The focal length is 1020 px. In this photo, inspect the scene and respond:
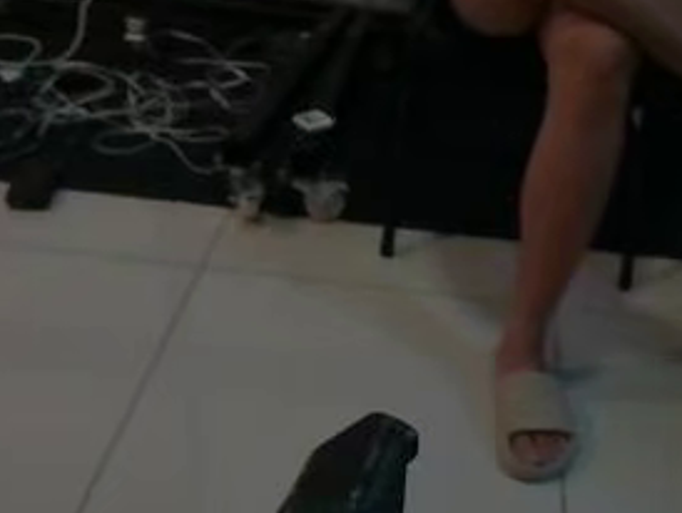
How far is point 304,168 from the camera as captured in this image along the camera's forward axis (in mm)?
1568

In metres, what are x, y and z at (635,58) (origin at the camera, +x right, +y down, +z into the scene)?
(0.327, -0.221, 1.095)

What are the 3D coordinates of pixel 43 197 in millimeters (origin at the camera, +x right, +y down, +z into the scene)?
(-435, -85, 1596)

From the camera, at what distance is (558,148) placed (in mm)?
1120

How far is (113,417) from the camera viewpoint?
1.23 m

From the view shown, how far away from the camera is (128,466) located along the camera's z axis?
1.16 metres

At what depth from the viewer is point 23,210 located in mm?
1603

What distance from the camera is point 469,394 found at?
1269 millimetres

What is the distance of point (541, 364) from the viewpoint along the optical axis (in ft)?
4.03

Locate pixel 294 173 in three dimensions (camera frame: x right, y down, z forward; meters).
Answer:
(-0.064, -0.125, 1.566)

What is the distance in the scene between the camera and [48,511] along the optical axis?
1.11 metres

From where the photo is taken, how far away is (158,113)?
1.81m
